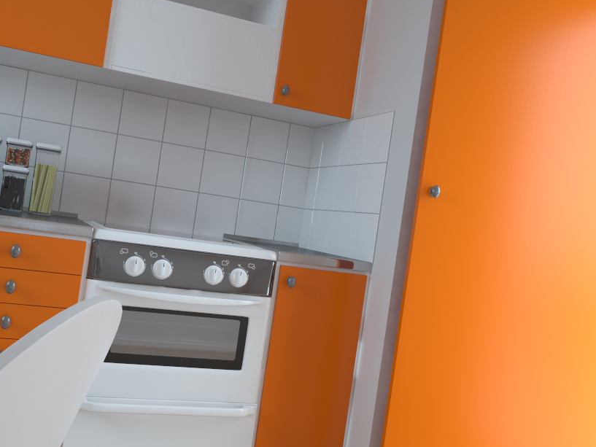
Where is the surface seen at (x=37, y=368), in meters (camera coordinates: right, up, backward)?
(-0.18, -0.10, -0.43)

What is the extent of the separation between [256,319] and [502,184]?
3.07 feet

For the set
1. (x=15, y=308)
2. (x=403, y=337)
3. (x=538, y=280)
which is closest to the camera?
(x=15, y=308)

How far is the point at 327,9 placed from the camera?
8.39ft

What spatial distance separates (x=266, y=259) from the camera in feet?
7.15

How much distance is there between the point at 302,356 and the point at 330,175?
84 centimetres

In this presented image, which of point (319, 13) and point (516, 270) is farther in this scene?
point (319, 13)

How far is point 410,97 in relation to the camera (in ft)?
7.42

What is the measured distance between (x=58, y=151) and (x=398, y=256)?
1.28 metres

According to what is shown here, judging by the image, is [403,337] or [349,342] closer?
[403,337]

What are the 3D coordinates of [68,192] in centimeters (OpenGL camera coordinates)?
(-92, 12, -254)

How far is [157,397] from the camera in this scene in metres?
2.05

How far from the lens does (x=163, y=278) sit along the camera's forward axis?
6.63 ft

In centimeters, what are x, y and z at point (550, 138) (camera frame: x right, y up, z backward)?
(85, 29, -225)

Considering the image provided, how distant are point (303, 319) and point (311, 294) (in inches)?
3.4

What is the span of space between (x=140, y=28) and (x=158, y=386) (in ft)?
4.11

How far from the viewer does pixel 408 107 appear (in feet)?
7.41

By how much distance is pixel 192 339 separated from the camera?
209 cm

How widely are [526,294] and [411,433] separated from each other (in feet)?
1.99

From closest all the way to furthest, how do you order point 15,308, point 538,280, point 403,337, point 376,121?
point 15,308, point 403,337, point 538,280, point 376,121

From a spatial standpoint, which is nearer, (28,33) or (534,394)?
(28,33)

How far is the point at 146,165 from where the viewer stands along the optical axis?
2662 mm

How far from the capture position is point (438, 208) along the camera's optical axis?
2126mm
